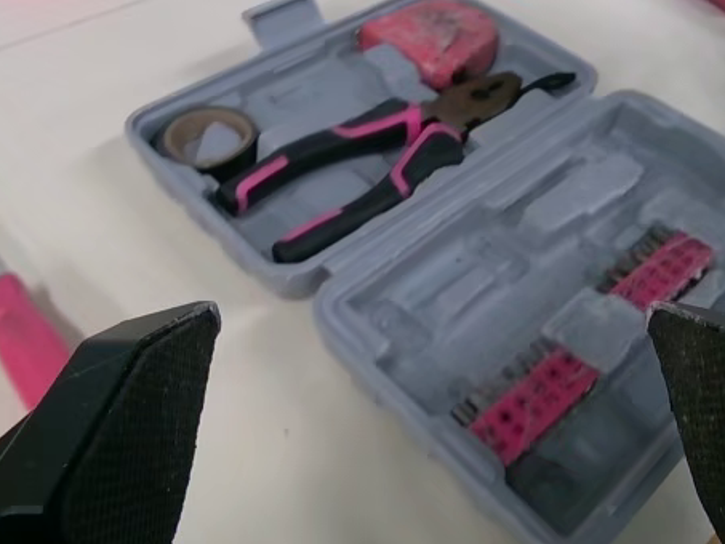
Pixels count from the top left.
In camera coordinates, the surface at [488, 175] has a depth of 26 cm.
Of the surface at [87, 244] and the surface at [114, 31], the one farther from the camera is the surface at [114, 31].
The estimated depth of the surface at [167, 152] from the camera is 28 cm.
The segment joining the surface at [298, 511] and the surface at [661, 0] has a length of 37 cm.
